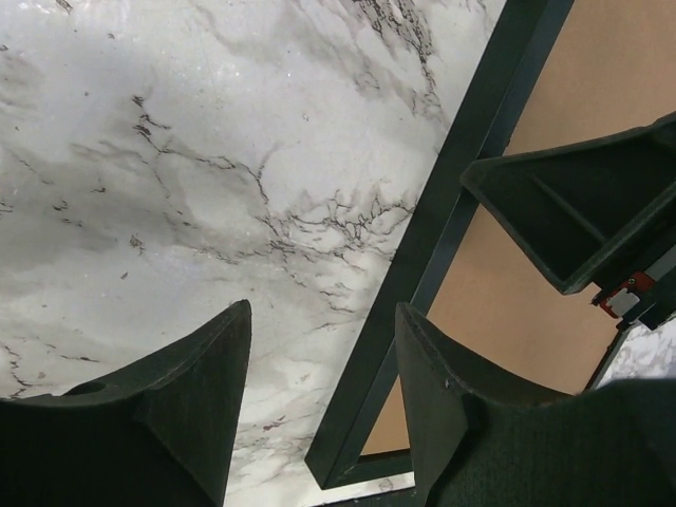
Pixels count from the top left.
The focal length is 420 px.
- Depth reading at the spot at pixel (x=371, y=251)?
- 9 in
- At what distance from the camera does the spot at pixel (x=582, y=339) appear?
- 15 in
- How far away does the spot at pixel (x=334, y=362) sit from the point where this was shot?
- 10 in
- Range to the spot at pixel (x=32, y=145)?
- 5 in
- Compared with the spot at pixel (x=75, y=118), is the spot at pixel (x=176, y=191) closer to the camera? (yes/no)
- No
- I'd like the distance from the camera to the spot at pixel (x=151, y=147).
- 6 in
